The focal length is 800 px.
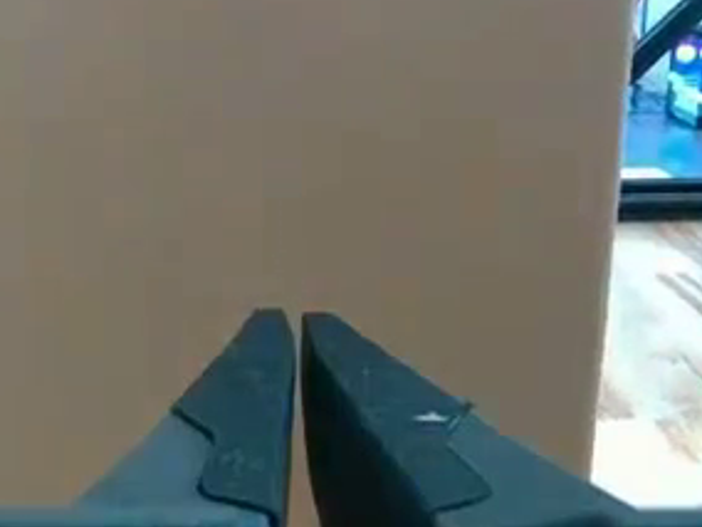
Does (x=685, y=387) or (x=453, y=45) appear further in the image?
(x=685, y=387)

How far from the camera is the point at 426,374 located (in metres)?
0.167

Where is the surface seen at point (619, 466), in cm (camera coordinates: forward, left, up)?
(38.9, -11.9, -9.1)

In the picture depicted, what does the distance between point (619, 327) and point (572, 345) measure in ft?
1.179

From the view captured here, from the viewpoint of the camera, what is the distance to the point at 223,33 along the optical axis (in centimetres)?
14.3

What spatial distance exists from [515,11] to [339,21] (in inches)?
1.21

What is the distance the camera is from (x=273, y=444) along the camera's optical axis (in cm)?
6.9

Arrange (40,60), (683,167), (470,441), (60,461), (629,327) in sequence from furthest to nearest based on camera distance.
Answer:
1. (683,167)
2. (629,327)
3. (60,461)
4. (40,60)
5. (470,441)

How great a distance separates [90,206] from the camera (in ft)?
0.497

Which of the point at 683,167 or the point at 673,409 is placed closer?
the point at 673,409

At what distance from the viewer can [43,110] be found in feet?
0.477

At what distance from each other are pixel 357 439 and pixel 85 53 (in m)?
0.099

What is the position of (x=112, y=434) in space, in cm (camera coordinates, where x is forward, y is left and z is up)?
(16.8, 5.1, -3.7)

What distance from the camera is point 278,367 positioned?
0.086 meters

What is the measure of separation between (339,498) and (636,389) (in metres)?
0.395

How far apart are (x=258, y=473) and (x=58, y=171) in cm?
10.5

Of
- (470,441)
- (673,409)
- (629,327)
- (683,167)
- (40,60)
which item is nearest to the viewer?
(470,441)

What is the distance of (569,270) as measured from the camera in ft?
0.531

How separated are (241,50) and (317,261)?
0.140 feet

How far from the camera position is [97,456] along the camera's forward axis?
0.557 feet

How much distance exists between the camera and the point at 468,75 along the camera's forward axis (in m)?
0.148

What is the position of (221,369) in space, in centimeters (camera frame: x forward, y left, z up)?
(8.4, 1.4, -1.1)

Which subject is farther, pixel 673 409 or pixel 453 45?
pixel 673 409
